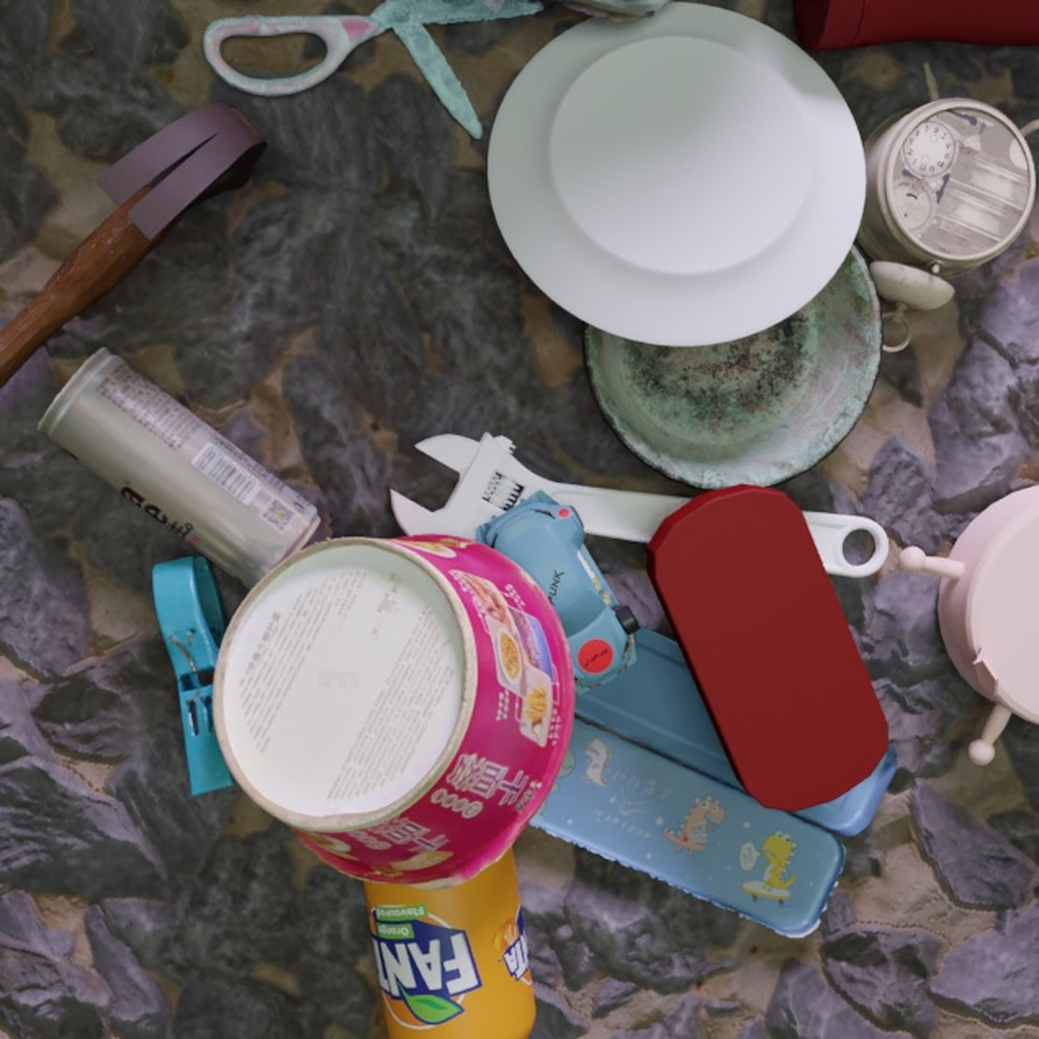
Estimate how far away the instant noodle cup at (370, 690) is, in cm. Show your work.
Edge pixels: (212, 711), (573, 711)
Real size ≈ 17.3 cm
Size in the image = 573 − 212 = 361 px
Focal length ≈ 1500 px
Depth = focal length × real size / size in the image = 1500 × 17.3 / 361 = 71.9 cm
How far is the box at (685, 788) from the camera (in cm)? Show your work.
Edge pixels: (578, 690), (863, 832)
Real size ≈ 17.5 cm
Size in the image = √((863 − 578)² + (832 − 690)²) = 318 px
Depth = focal length × real size / size in the image = 1500 × 17.5 / 318 = 82.5 cm
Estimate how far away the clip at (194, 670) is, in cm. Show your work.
Edge pixels: (180, 557), (226, 788)
Real size ≈ 12.1 cm
Size in the image = √((226 − 180)² + (788 − 557)²) = 236 px
Depth = focal length × real size / size in the image = 1500 × 12.1 / 236 = 76.9 cm
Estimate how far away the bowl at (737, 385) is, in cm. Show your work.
Edge pixels: (593, 395), (881, 308)
Real size ≈ 15.7 cm
Size in the image = √((881 − 593)² + (395 − 308)²) = 301 px
Depth = focal length × real size / size in the image = 1500 × 15.7 / 301 = 78.2 cm
